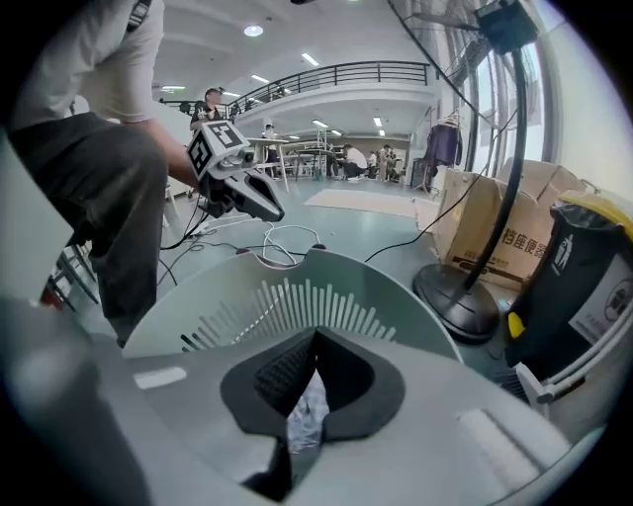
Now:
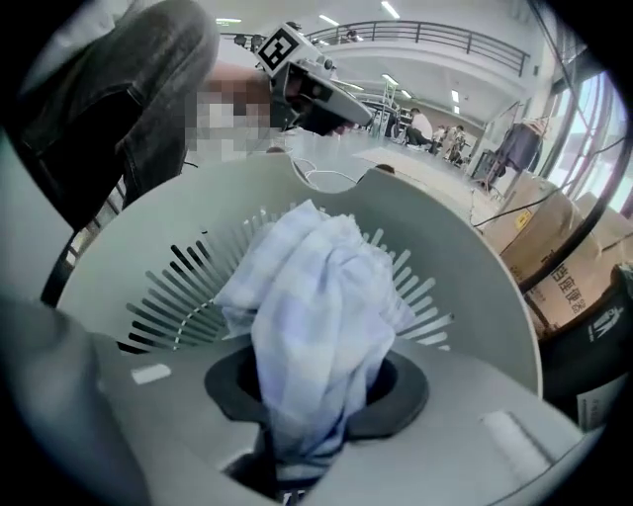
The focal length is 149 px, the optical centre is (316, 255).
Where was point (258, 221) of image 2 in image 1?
[241, 298]
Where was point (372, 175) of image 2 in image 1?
[312, 253]
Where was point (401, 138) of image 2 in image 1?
[341, 174]
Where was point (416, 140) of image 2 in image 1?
[354, 172]
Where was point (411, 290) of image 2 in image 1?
[364, 318]
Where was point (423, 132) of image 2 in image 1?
[358, 163]
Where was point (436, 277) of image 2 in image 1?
[375, 306]
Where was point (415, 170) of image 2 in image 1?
[360, 201]
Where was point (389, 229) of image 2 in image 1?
[335, 283]
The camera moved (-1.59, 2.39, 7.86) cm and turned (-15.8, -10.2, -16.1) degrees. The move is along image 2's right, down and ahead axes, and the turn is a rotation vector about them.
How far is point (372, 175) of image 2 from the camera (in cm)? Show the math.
Same point in image 1: (312, 253)
Lens distortion: too large to triangulate
Depth ≈ 14.5 cm
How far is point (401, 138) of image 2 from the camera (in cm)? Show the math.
Same point in image 1: (341, 174)
Lens distortion: too large to triangulate
Depth ≈ 258.3 cm
